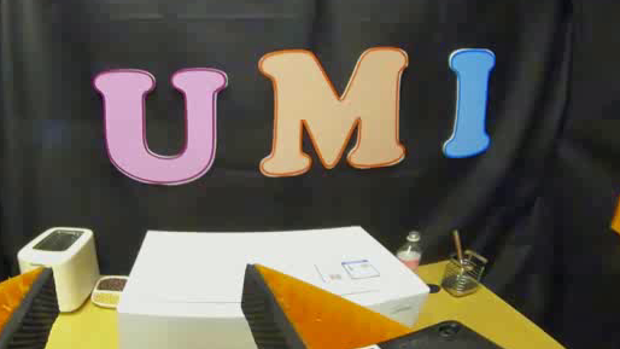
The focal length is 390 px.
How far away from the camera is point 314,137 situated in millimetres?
859

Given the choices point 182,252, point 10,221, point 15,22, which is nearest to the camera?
point 182,252

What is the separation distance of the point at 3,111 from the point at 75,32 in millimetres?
303

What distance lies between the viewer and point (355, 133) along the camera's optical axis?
2.895ft

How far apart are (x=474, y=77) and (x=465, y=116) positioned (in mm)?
108

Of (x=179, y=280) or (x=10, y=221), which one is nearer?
(x=179, y=280)

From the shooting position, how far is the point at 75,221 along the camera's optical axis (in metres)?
0.837

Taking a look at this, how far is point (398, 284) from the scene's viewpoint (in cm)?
52.9

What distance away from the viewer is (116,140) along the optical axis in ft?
2.627

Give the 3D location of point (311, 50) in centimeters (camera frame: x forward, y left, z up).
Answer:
(81.5, -1.6, 30.1)

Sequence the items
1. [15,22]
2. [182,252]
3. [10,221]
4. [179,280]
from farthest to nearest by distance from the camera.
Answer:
[10,221] → [15,22] → [182,252] → [179,280]

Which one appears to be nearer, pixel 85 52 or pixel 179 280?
pixel 179 280

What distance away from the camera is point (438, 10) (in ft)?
2.788

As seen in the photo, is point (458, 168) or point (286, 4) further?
point (458, 168)

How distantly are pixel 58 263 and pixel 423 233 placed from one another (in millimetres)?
862

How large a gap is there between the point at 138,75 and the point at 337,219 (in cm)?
60.3

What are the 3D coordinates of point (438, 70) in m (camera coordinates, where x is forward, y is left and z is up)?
(0.881, -0.329, 0.252)

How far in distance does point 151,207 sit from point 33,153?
34.2 cm

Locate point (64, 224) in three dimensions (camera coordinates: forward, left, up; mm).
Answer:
(832, 598, -169)

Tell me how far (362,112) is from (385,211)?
0.277 metres

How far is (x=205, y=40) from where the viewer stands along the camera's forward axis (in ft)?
2.535

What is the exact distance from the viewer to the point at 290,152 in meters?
0.859

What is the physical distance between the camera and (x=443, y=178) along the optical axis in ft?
3.136
